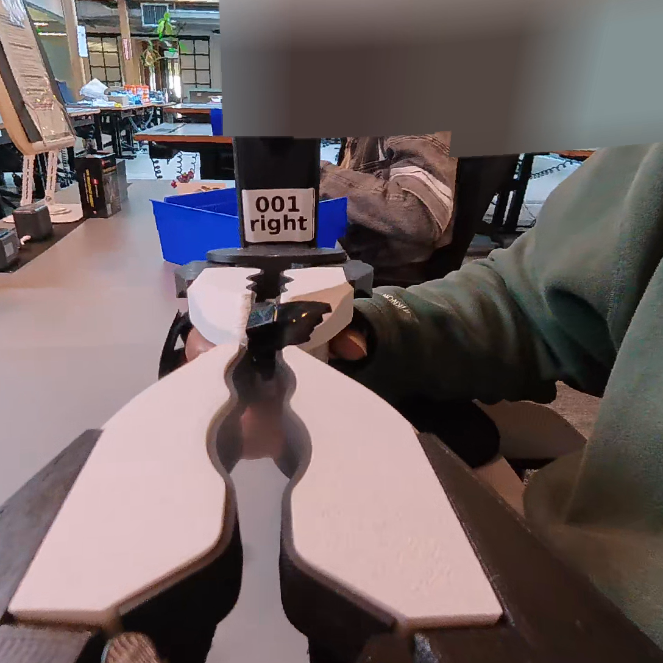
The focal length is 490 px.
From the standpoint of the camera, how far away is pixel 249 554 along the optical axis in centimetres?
28.0

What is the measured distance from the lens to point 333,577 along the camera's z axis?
0.213 feet

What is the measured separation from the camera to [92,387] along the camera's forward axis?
17.02 inches

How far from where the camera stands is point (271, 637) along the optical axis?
233mm

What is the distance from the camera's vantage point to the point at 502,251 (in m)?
0.45

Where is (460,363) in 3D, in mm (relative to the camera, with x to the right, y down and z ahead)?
(96, 29, 400)

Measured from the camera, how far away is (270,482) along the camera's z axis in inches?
13.37

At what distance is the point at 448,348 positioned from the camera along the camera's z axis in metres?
0.39

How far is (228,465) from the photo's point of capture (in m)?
0.10

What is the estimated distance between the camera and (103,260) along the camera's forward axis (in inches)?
32.36
